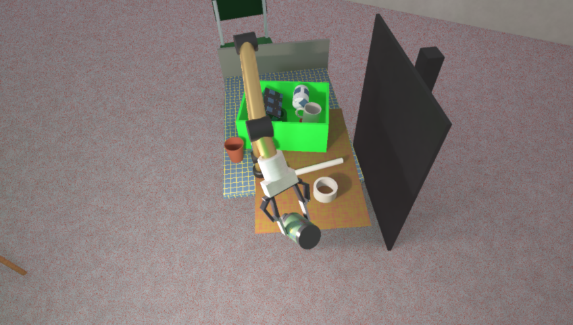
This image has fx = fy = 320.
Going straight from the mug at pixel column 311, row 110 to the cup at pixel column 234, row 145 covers 0.40 meters.
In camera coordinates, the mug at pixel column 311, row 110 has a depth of 1.53 meters.
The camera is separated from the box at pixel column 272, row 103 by 1.52 meters.
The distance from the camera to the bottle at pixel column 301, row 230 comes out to 0.79 meters.
